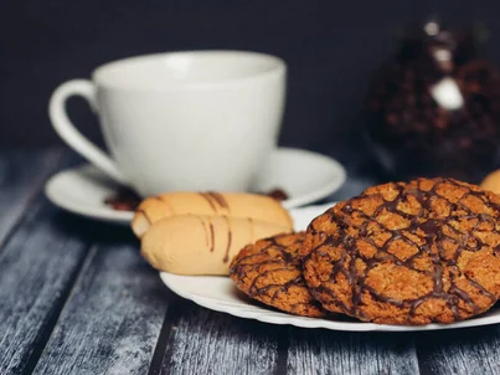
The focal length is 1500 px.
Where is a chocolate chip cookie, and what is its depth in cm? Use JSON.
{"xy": [418, 251], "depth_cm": 52.0}
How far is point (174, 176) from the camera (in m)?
0.67
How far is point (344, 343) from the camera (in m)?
0.54
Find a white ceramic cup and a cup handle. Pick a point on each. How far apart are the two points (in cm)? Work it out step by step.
White ceramic cup: at (181, 118), depth ≈ 64.6 cm
Cup handle: at (75, 132), depth ≈ 68.7 cm
Offset across the image ≈ 5.4 cm
Depth offset = 68.7 - 64.6 = 4.1 cm
Straight-line distance = √(offset across the image² + depth offset²) = √(5.4² + 4.1²) = 6.8 cm
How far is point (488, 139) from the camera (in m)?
0.69
